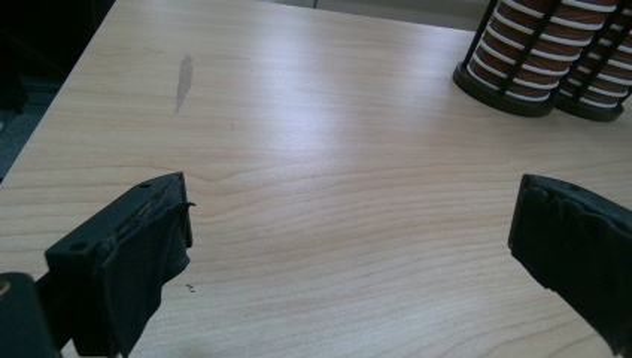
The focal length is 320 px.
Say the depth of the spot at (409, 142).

It's 9.6in away.

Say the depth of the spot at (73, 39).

It's 42.2in away.

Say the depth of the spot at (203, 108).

It's 8.9in away.

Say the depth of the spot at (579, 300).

It's 2.7in away.

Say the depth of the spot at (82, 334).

It's 2.4in away.

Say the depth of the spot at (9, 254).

It's 5.0in away.

